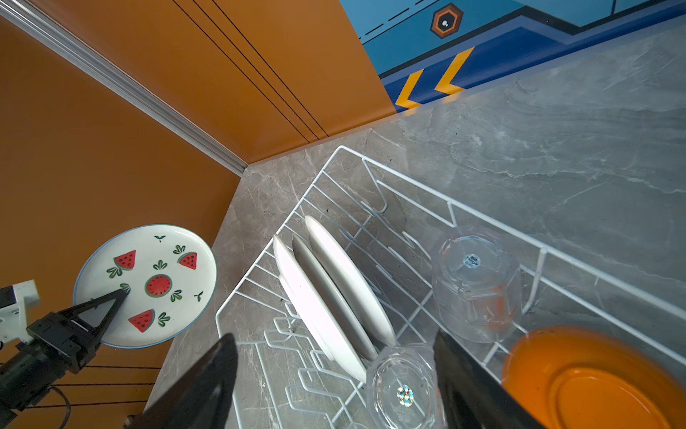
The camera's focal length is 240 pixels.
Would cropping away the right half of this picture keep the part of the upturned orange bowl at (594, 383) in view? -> No.
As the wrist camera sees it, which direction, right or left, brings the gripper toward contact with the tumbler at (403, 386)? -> Right.
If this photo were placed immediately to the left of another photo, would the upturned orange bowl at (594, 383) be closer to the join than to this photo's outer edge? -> Yes.
